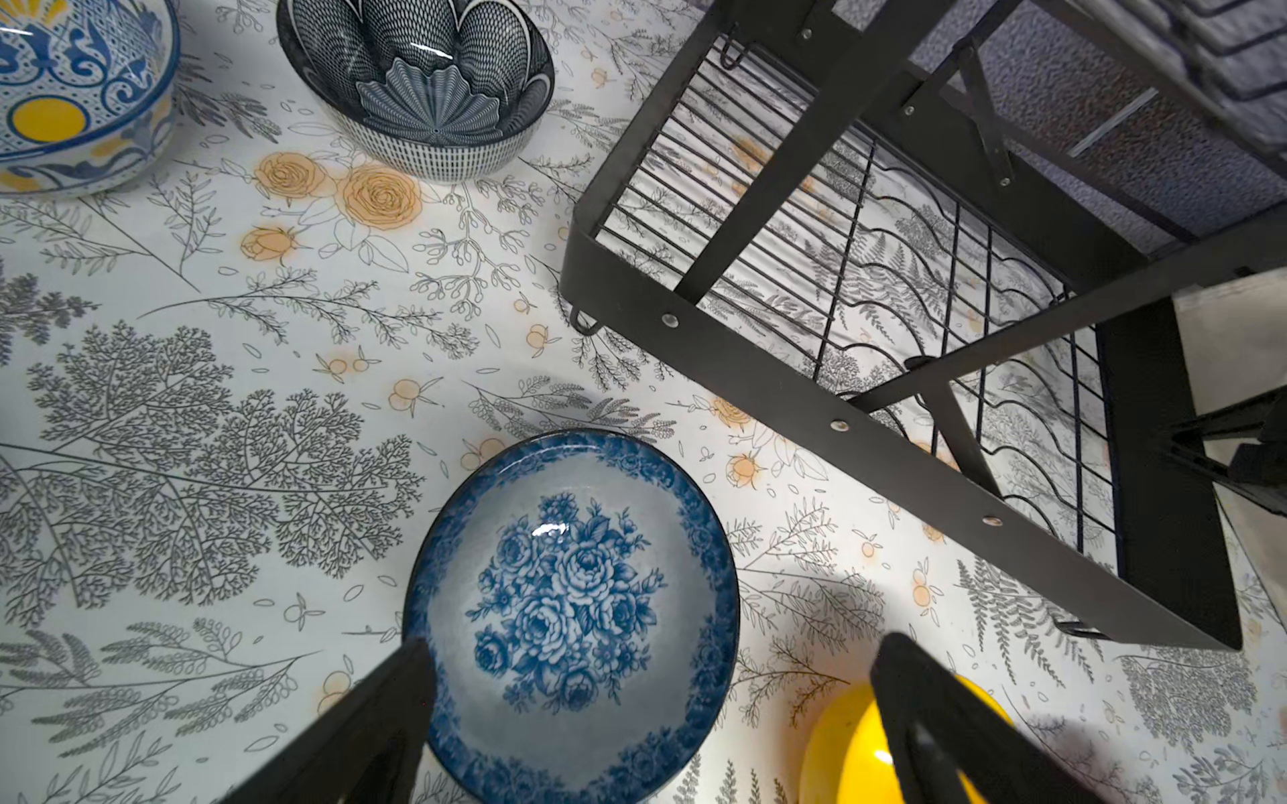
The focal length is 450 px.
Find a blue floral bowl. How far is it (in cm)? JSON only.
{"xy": [574, 590], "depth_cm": 20.2}
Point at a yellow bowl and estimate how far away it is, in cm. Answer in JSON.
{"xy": [846, 772], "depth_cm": 17.1}
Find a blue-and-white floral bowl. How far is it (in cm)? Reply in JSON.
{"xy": [431, 76], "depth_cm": 25.2}
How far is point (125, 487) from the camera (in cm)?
16.9
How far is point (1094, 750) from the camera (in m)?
0.278
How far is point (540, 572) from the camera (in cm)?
19.9
